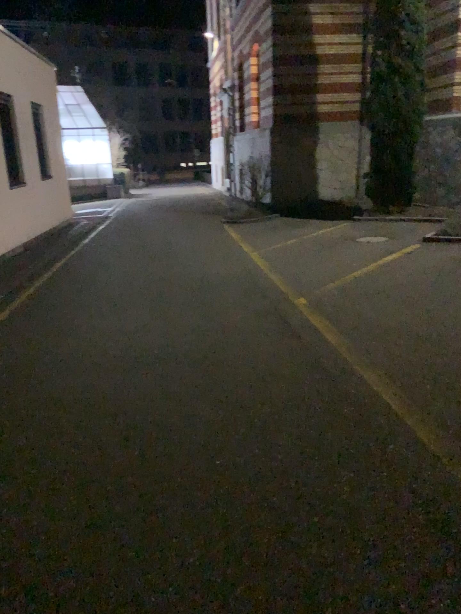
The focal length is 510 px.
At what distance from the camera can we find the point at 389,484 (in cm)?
233

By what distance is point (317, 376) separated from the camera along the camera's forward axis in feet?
11.5

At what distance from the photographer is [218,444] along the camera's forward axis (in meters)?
2.78

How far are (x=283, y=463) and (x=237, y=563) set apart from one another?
0.68 metres

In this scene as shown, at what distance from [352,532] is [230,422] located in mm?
1076

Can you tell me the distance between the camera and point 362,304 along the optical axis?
4.89m

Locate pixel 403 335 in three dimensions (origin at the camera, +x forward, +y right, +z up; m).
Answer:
(4.09, 1.40, -0.29)

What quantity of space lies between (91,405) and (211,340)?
1.29m

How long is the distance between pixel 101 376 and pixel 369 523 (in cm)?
225

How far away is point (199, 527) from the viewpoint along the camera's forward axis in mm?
2158

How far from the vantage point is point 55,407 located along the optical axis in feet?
10.7

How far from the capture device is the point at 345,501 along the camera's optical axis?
2248 mm

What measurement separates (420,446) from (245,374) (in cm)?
137

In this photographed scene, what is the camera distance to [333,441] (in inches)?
107

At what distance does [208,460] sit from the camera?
263 centimetres

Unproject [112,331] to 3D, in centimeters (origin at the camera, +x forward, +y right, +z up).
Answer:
(466, -107, -28)

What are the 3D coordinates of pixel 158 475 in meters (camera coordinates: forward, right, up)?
(2.53, -0.35, -0.87)
